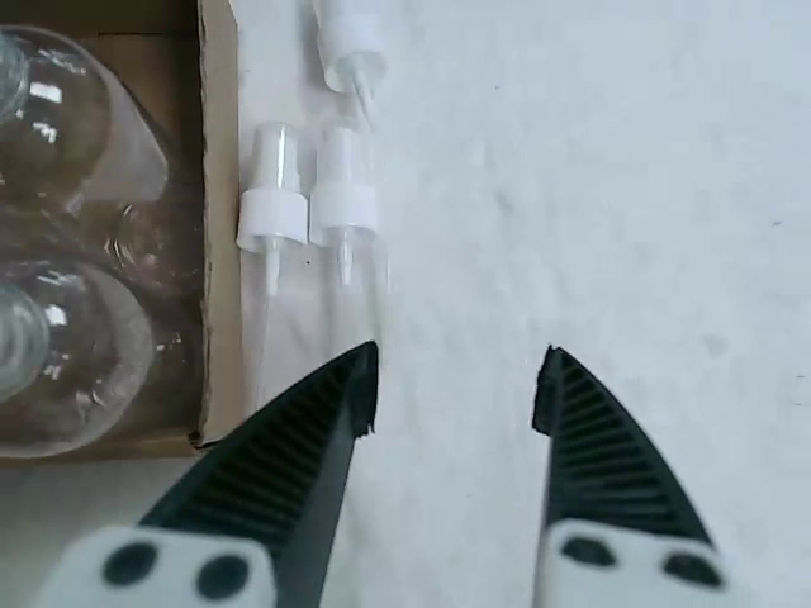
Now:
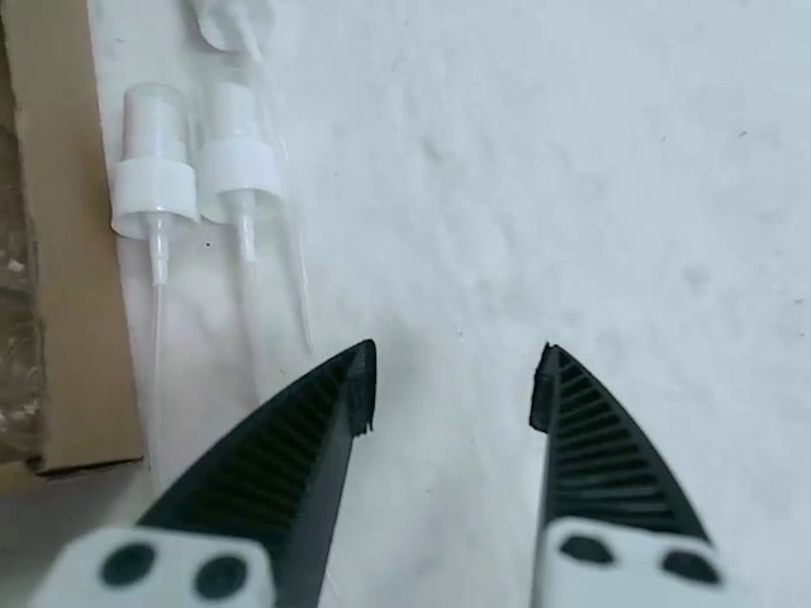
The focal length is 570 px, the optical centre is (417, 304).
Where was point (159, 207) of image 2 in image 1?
[275, 232]
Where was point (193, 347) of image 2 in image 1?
[286, 347]
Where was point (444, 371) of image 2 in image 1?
[490, 394]
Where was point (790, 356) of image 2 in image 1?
[783, 420]
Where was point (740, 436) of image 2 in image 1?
[730, 481]
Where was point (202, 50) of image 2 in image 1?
[321, 88]
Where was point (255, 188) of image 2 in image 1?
[355, 225]
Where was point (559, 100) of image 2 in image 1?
[619, 171]
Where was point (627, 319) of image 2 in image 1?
[650, 371]
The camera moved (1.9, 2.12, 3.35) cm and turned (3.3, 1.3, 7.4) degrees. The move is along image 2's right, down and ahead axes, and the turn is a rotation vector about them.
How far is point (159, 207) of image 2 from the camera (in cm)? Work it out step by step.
Same point in image 1: (275, 232)
Lens distortion: small
With the camera's turn undone = (275, 232) rotated by (-3.3, -1.3, -7.4) degrees = (256, 284)
Parallax in x = 256 − 159 = 97 px
Pixels from centre = 256 − 417 = -161 px
Depth = (focal length × move right − pixels from centre × move ahead) ÷ parallax = (570 × 1.9 − (-161) × 3.35) ÷ 97 = (1083 − (-539.35)) ÷ 97 = 1622.35 ÷ 97 = 16.7 cm
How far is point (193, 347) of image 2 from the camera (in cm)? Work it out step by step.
Same point in image 1: (286, 347)
Lens distortion: small
With the camera's turn undone = (286, 347) rotated by (-3.3, -1.3, -7.4) degrees = (280, 398)
Parallax in x = 280 − 193 = 87 px
Pixels from centre = 280 − 417 = -137 px
Depth = (focal length × move right − pixels from centre × move ahead) ÷ parallax = (570 × 1.9 − (-137) × 3.35) ÷ 87 = (1083 − (-458.95)) ÷ 87 = 1541.95 ÷ 87 = 17.7 cm
